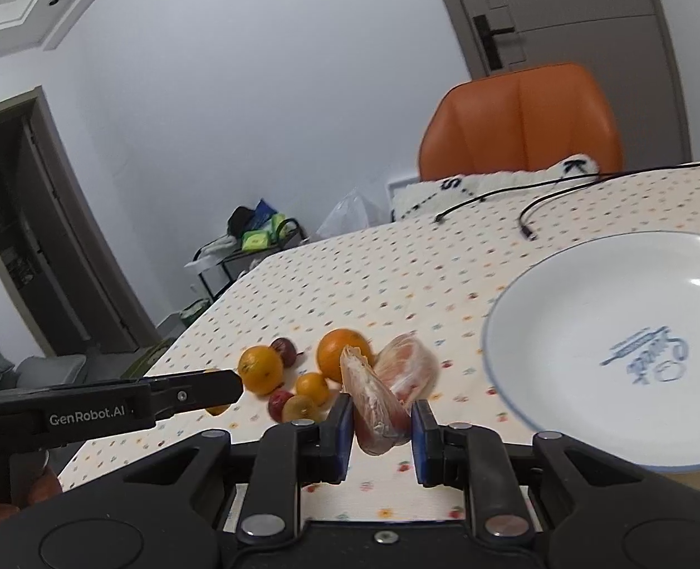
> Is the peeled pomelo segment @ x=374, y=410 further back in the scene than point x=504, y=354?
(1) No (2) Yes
1
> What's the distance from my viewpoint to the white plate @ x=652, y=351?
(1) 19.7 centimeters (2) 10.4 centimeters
1
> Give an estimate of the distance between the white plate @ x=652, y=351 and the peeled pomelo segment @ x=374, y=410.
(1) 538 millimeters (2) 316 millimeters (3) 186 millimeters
3
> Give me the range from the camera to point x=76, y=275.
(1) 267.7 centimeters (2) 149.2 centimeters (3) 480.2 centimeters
1
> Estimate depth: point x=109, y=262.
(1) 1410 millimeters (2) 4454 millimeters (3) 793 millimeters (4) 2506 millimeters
4
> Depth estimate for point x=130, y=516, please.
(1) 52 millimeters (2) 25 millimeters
1
